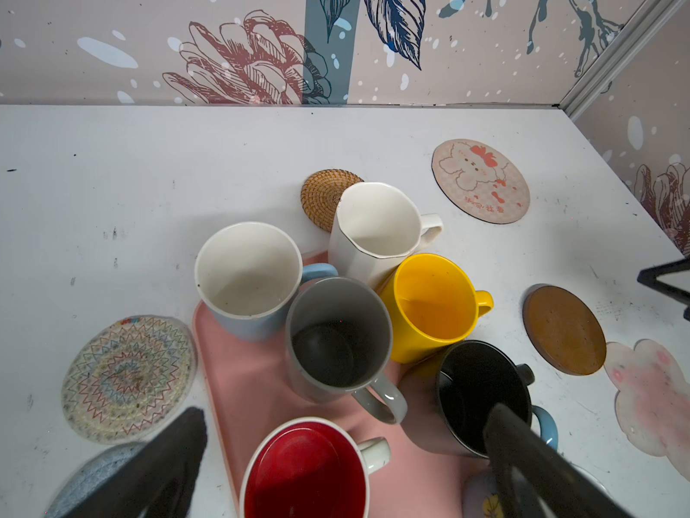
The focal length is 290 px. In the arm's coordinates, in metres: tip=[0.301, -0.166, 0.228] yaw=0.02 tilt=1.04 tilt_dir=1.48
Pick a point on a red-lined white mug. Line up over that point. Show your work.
Red-lined white mug: pixel (309, 470)
Where the gripper would land: (298, 439)
Offset right in the picture ~ 0.012 m
Offset up in the picture ~ -0.022 m
Picture right, in the arm's axes = (cos(yaw), sin(yaw)) = (cos(0.02), sin(0.02)) = (1.000, 0.020)
Picture up, in the arm's axes = (-sin(yaw), cos(yaw)) = (-0.020, 1.000)
Move = offset right * picture right + offset up * picture up = 0.012 * (1.000, 0.020) + (-0.022) * (-0.020, 1.000) = (0.012, -0.022) m
New position = tip + move = (0.301, -0.166) + (0.012, -0.022) = (0.313, -0.188) m
Distance to move = sqrt(0.012**2 + (-0.022)**2) = 0.025 m
Lined up before the move (within 0.02 m)? 0.025 >= 0.02, so no
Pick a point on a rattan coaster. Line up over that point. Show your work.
Rattan coaster: pixel (324, 187)
Where the gripper would land: (298, 439)
Offset right in the picture ~ 0.015 m
Offset up in the picture ~ 0.292 m
Picture right, in the arm's axes = (cos(yaw), sin(yaw)) = (cos(0.02), sin(0.02)) = (1.000, 0.020)
Picture up, in the arm's axes = (-sin(yaw), cos(yaw)) = (-0.020, 1.000)
Move = offset right * picture right + offset up * picture up = 0.015 * (1.000, 0.020) + 0.292 * (-0.020, 1.000) = (0.009, 0.292) m
New position = tip + move = (0.301, -0.166) + (0.009, 0.292) = (0.310, 0.126) m
Distance to move = sqrt(0.009**2 + 0.292**2) = 0.292 m
Lined up before the move (within 0.02 m)? 0.292 >= 0.02, so no
